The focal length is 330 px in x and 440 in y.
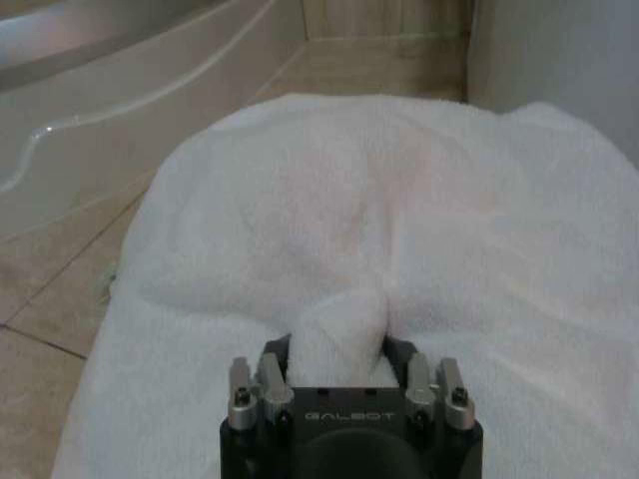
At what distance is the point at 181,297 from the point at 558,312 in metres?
0.210

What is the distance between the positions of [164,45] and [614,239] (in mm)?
537

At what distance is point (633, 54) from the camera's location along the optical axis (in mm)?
193

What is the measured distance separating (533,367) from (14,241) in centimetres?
51.8

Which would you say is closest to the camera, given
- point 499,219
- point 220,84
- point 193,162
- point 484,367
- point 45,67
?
point 484,367

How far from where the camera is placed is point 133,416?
16.3 centimetres

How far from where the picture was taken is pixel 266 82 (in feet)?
2.138

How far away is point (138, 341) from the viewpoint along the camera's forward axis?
0.183 metres

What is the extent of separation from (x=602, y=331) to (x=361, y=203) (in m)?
0.135

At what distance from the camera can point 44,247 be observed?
0.399 metres

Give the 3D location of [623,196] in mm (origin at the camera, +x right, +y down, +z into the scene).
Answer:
(191, -23, 199)

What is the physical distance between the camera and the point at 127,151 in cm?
44.6

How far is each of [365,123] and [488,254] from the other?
102 mm

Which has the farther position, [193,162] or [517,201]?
[193,162]

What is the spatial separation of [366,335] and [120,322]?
0.146 metres

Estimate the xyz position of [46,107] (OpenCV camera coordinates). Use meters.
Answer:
(-0.330, -0.124, 0.384)

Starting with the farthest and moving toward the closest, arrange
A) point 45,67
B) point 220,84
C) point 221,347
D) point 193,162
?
1. point 220,84
2. point 45,67
3. point 193,162
4. point 221,347

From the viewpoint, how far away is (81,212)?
40.1 cm

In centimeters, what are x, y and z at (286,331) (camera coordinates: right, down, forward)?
(-2.0, 3.8, 18.5)

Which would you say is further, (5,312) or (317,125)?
(5,312)

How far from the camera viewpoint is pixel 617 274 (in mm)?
177

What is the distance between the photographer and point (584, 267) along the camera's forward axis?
0.181 m

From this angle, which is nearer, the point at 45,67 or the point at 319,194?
the point at 319,194
